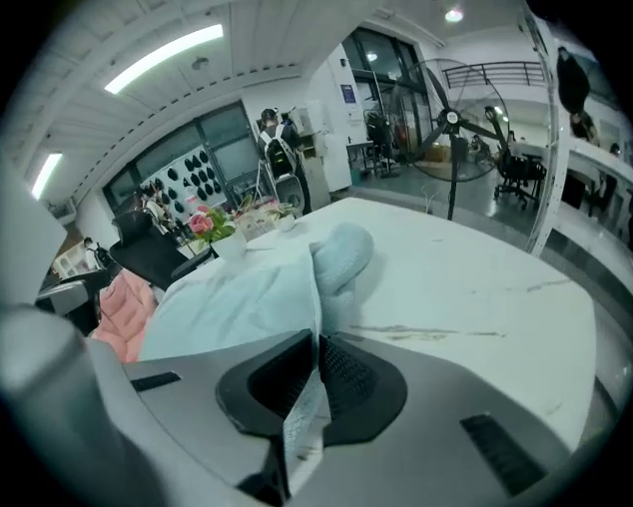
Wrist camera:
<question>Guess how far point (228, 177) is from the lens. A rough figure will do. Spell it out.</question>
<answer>two hundred fifty-seven centimetres</answer>
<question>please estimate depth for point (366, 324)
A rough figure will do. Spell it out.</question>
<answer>fifteen centimetres</answer>
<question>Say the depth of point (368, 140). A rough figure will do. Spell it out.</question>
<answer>two hundred ninety-two centimetres</answer>
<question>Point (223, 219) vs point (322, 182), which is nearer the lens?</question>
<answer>point (223, 219)</answer>
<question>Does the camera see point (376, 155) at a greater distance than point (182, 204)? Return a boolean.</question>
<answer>true</answer>
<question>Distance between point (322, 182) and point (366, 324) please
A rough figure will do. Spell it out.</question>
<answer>two hundred eighty-two centimetres</answer>
